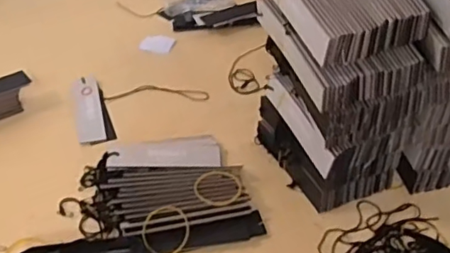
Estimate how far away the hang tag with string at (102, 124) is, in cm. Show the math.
Edge pixels: (72, 99), (207, 99)
Actual span ~ 17.8 cm
Span in the image = 207 - 72 = 135 px
Focal length ~ 540 px
Depth = focal length * actual span / span in the image = 540 * 17.8 / 135 = 71.2 cm
